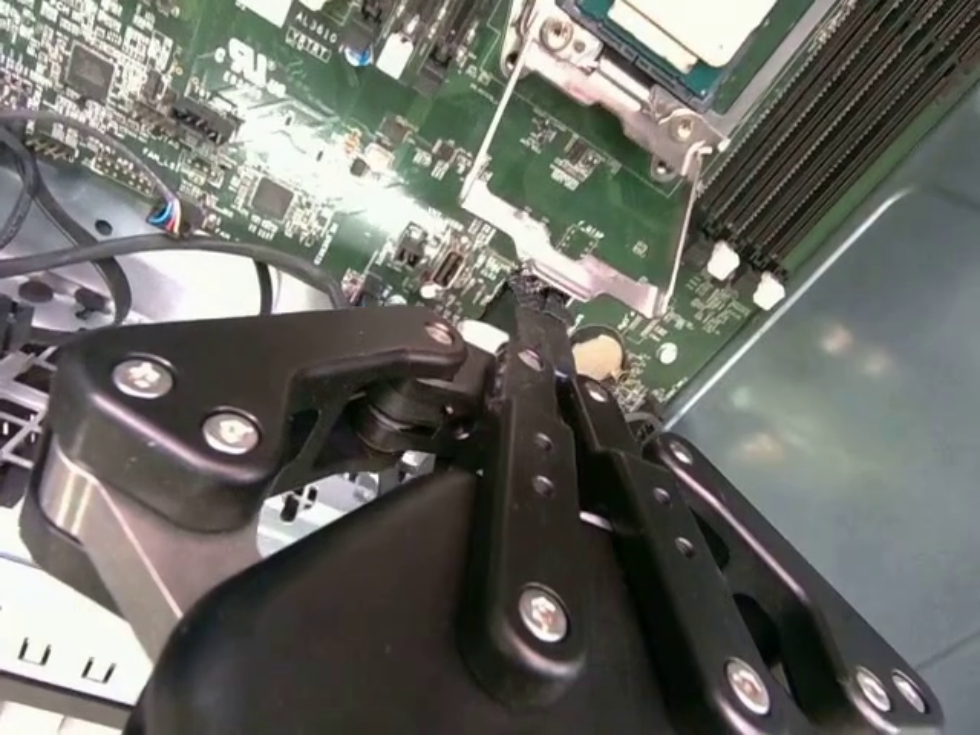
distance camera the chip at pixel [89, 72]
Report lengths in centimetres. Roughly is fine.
Approximately 17 centimetres.
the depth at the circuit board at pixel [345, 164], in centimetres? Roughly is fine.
It's about 19 centimetres away.
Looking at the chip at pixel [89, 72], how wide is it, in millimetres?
roughly 12 millimetres
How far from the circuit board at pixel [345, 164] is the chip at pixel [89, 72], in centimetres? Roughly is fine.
Best guess: 7 centimetres.
